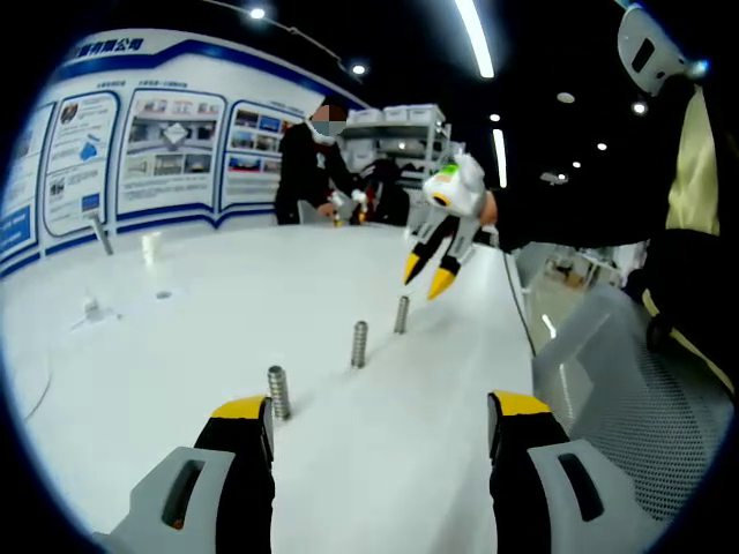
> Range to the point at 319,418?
0.197 meters
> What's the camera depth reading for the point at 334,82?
2.423 meters
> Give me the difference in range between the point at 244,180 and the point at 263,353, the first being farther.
1.694 meters
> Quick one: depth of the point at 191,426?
0.144 meters
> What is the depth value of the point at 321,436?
0.177 meters
